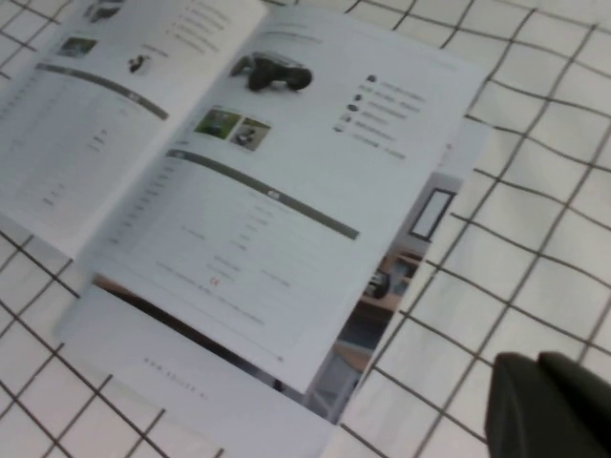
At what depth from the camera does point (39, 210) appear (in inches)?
18.18

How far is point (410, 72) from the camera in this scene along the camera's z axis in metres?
0.459

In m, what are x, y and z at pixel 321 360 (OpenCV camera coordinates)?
(0.011, 0.075, 0.363)

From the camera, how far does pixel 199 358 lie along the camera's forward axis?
382 mm

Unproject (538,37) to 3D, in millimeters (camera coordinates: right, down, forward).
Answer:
(183, -159, 455)

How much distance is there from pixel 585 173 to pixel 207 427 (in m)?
0.298

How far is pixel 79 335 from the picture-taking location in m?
0.414

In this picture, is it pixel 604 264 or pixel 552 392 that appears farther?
pixel 604 264

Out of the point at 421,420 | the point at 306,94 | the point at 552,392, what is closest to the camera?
the point at 552,392

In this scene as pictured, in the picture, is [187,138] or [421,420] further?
[187,138]

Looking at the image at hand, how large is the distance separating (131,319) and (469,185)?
25.4 centimetres

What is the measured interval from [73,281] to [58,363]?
6.2 cm

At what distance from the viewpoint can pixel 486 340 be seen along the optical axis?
1.150 feet

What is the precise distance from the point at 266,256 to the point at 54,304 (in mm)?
167

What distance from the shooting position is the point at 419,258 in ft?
1.263

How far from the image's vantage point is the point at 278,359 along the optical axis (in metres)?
0.367

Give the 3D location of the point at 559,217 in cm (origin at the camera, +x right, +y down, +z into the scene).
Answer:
(16.6, -1.6, 37.9)

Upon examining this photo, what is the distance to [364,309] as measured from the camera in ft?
1.227

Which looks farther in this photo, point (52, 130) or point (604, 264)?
point (52, 130)

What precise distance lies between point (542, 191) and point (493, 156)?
0.142 feet

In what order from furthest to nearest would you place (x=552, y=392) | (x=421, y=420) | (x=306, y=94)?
(x=306, y=94) → (x=421, y=420) → (x=552, y=392)

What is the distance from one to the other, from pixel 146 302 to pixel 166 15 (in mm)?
272

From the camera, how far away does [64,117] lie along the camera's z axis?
1.624 feet
